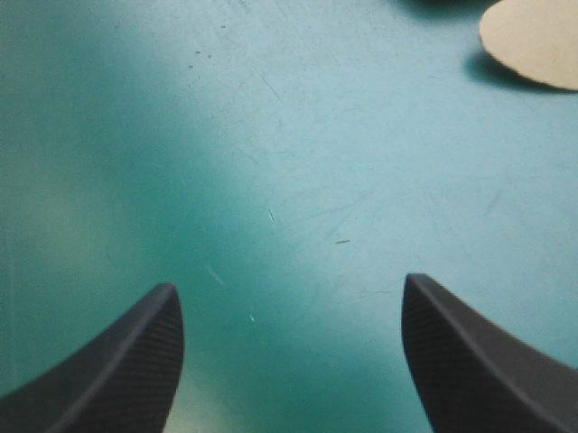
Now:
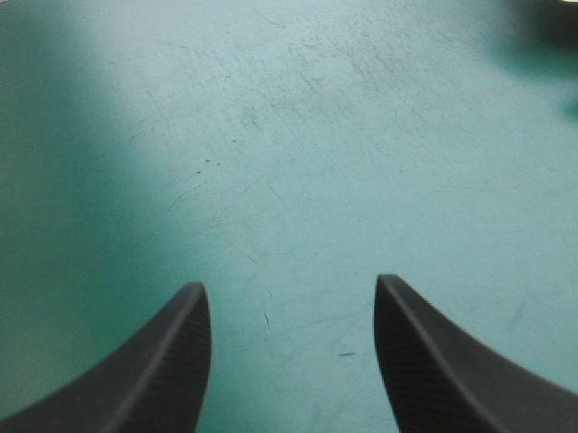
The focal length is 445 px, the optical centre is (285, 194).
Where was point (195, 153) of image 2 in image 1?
[184, 44]
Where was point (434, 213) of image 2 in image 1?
[427, 103]
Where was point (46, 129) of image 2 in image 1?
[22, 21]
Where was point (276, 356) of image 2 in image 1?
[282, 246]
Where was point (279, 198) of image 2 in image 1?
[274, 93]
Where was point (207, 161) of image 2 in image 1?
[197, 53]
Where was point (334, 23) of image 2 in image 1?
out of view
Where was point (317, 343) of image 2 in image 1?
[316, 233]
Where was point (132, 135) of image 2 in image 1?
[114, 24]
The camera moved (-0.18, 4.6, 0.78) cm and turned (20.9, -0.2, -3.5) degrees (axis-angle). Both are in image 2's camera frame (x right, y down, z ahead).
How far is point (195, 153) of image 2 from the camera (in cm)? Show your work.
In image 1: (184, 44)
Lens distortion: small
Corrected for the turn = (184, 44) rotated by (-20.9, 0.2, 3.5) degrees = (195, 206)
Parallax in y = 206 − 153 = 53 px
Pixels from centre = 206 − 194 = 12 px
Depth = (focal length × move down − pixels from centre × move ahead) ÷ parallax = (445 × 4.6 − 12 × 0.78) ÷ 53 = (2047 − 9.36) ÷ 53 = 2037.64 ÷ 53 = 38.4 cm
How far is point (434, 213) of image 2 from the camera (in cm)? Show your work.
In image 1: (427, 103)
Lens distortion: small
Corrected for the turn = (427, 103) rotated by (-20.9, 0.2, 3.5) degrees = (428, 276)
Parallax in y = 276 − 213 = 63 px
Pixels from centre = 276 − 194 = 82 px
Depth = (focal length × move down − pixels from centre × move ahead) ÷ parallax = (445 × 4.6 − 82 × 0.78) ÷ 63 = (2047 − 63.96) ÷ 63 = 1983.04 ÷ 63 = 31.5 cm
